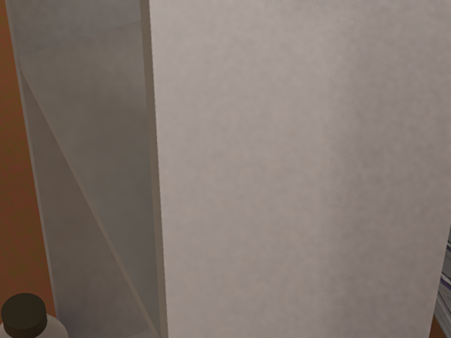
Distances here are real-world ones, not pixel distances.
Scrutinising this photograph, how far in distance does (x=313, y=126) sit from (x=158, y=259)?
95 mm

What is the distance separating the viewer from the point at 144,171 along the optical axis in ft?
2.408

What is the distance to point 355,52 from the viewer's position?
1.808 feet

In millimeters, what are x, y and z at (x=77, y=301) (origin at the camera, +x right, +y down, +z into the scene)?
(-107, 96, 985)

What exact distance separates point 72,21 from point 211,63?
28.8 centimetres

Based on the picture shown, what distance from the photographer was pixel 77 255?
94.7 centimetres

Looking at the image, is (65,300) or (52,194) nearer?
(52,194)

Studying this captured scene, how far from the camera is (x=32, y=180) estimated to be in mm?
1164

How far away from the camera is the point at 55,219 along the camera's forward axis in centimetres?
91.0

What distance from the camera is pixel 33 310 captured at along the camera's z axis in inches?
36.06

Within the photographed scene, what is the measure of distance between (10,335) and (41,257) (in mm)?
197

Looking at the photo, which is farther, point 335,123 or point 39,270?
point 39,270

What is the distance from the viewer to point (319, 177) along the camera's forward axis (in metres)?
0.601

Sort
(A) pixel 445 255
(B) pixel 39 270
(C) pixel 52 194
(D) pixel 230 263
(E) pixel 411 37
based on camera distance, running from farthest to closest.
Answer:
(B) pixel 39 270, (A) pixel 445 255, (C) pixel 52 194, (D) pixel 230 263, (E) pixel 411 37

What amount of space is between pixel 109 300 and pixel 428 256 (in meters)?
0.368

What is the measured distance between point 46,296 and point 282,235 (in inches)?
19.55

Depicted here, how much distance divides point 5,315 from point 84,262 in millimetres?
73

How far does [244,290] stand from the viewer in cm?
63.9

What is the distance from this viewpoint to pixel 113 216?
0.713 metres

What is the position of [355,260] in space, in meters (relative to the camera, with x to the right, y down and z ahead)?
(0.063, 0.045, 0.662)

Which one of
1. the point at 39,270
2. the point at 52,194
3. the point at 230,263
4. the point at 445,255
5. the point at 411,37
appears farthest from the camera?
the point at 39,270

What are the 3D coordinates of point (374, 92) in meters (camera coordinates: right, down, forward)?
(0.063, -0.032, 0.575)
